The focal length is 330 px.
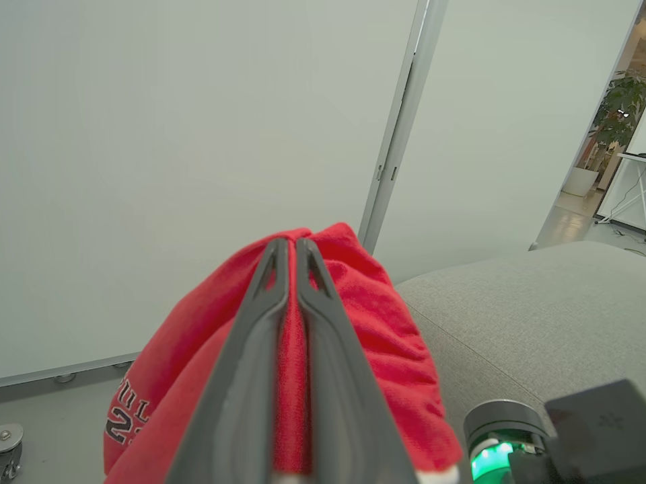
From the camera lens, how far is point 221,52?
1.608ft

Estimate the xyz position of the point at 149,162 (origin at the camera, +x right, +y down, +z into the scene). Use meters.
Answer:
(-0.278, -0.130, 0.498)

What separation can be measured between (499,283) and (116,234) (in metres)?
0.69

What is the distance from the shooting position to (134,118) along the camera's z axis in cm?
45.8

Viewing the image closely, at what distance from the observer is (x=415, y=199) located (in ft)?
3.08

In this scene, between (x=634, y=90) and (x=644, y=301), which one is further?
(x=634, y=90)

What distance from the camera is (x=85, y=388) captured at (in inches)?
24.30

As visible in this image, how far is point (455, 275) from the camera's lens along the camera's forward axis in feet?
2.21

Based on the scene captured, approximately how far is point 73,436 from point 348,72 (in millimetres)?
851

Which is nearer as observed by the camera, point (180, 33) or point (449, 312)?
point (180, 33)

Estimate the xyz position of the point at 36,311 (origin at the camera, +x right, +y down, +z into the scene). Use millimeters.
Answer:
(-477, 119, 491)

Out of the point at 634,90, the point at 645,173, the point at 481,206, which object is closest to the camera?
the point at 481,206

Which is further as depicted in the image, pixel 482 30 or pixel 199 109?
pixel 482 30

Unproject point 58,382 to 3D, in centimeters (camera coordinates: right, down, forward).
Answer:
(-54.0, 29.1, 61.0)

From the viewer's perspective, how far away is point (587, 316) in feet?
1.93

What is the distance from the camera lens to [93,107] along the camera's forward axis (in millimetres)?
421

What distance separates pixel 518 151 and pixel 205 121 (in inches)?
40.39

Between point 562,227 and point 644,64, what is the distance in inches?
86.79

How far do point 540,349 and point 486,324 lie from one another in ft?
0.23

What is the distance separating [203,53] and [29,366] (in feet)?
2.03

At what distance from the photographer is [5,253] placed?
0.43 metres

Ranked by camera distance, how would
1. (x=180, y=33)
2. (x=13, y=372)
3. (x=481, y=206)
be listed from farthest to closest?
(x=481, y=206) > (x=13, y=372) > (x=180, y=33)

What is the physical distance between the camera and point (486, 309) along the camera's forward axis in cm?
56.0
